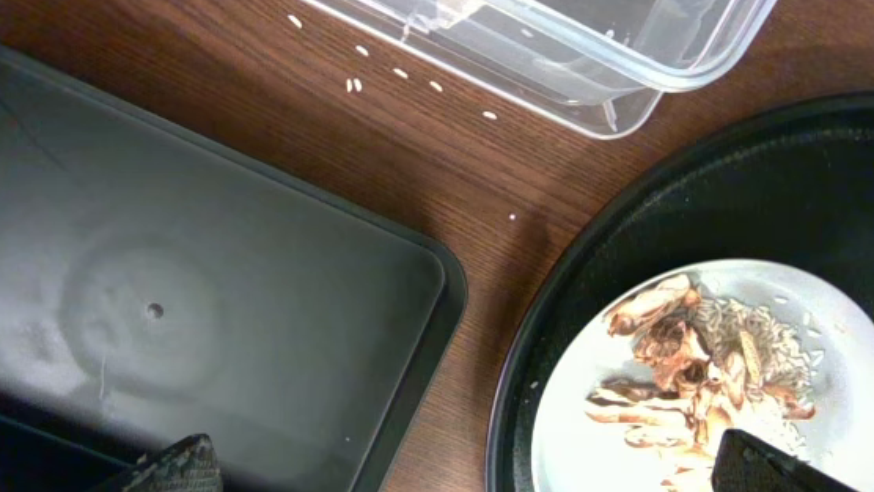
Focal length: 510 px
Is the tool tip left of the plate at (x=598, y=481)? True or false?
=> True.
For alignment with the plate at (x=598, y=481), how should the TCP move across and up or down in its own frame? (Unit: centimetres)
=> 6.7 cm right and 14.0 cm down.
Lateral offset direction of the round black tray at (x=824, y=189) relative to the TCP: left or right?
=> Right.
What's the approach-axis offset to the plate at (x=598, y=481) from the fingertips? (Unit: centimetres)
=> Approx. 12.2 cm.
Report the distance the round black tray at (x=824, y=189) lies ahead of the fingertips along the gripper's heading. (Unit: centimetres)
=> Approx. 17.4 cm.
